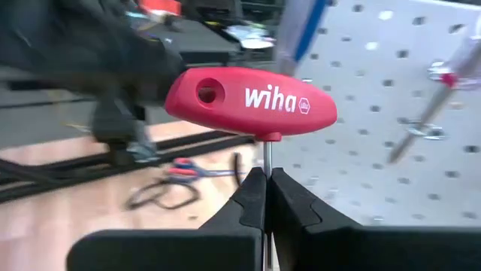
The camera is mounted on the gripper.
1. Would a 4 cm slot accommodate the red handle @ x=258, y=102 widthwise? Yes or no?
yes
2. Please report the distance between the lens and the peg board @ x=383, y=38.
It's about 20.9 cm away.
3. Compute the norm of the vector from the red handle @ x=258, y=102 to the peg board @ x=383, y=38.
Looks like 18.1 cm.
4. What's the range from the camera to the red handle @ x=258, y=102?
The depth is 8.9 cm.
